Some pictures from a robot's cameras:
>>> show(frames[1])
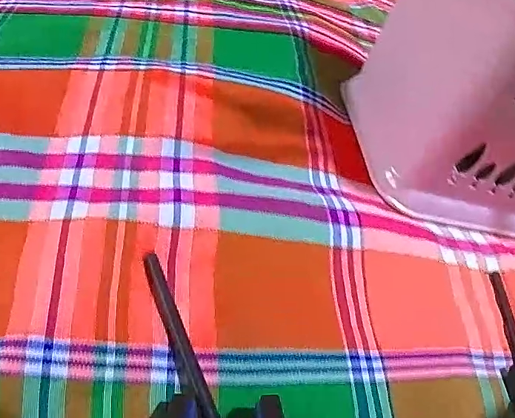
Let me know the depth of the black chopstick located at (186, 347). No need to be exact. 0.13 metres
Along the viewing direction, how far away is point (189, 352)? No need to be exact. 0.13 metres
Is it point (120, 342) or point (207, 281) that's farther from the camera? point (207, 281)
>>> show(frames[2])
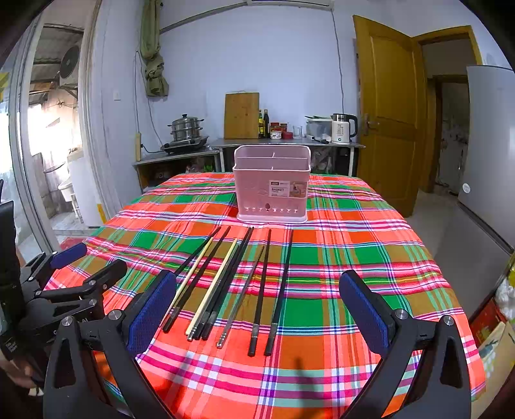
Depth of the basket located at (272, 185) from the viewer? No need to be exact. 0.37 metres
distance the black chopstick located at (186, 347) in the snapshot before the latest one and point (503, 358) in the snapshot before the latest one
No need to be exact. 0.13 metres
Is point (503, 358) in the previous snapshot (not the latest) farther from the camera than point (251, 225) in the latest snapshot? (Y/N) N
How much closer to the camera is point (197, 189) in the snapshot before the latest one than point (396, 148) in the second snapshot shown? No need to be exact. 1.22 metres
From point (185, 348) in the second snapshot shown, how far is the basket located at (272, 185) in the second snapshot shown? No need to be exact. 0.30 metres
